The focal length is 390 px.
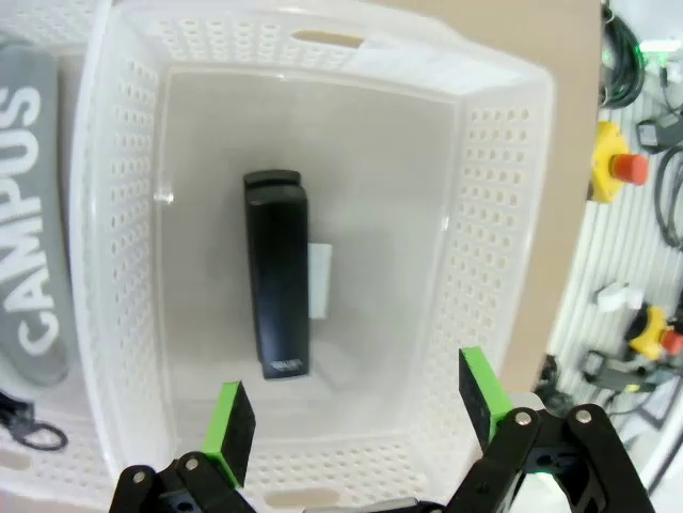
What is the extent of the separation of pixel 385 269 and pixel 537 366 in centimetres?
21.3

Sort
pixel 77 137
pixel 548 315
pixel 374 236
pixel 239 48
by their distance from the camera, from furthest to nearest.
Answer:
pixel 548 315
pixel 374 236
pixel 239 48
pixel 77 137

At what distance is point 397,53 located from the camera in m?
0.178

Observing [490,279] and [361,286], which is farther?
[361,286]

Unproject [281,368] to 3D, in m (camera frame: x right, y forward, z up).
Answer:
(-0.032, 0.221, -0.061)

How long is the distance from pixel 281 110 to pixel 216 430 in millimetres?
179

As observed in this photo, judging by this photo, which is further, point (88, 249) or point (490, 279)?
point (490, 279)

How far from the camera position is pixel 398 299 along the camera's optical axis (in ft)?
0.898

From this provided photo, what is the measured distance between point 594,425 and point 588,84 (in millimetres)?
334

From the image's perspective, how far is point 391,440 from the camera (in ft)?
0.963

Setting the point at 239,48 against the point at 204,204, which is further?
the point at 204,204

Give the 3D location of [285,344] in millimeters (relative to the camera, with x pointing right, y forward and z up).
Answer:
(-28, 216, -45)

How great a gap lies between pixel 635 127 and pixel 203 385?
0.701m

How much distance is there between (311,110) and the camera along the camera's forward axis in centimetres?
22.1

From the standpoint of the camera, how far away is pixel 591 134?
0.958 feet

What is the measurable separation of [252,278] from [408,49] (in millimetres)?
143

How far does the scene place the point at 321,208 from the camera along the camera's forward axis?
0.240 m

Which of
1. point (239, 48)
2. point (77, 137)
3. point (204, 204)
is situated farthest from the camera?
point (204, 204)

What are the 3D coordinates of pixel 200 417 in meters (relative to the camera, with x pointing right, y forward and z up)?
(-0.095, 0.249, -0.108)

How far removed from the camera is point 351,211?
0.247m

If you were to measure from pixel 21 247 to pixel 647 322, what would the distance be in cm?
82.6

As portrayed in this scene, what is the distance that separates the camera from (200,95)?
19.9 cm

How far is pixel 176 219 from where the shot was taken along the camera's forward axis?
21.4 centimetres
